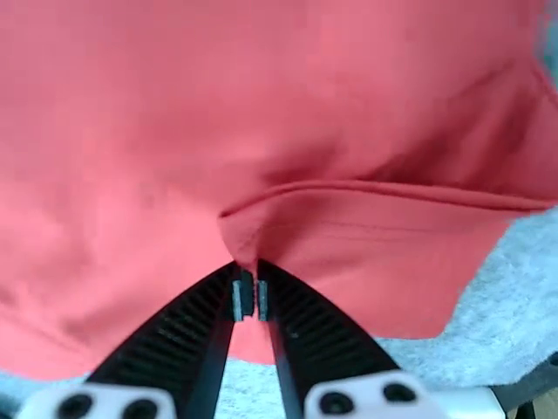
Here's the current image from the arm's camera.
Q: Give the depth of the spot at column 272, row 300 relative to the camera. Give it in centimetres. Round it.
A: Around 11 cm.
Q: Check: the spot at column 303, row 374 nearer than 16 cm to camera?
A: yes
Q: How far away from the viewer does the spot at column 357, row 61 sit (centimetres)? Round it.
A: Roughly 12 cm.
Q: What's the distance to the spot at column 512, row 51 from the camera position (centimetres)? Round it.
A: I'd say 12 cm.
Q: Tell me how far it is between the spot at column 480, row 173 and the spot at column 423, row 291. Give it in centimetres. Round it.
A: Estimated: 6 cm.
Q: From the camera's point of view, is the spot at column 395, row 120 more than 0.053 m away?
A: yes
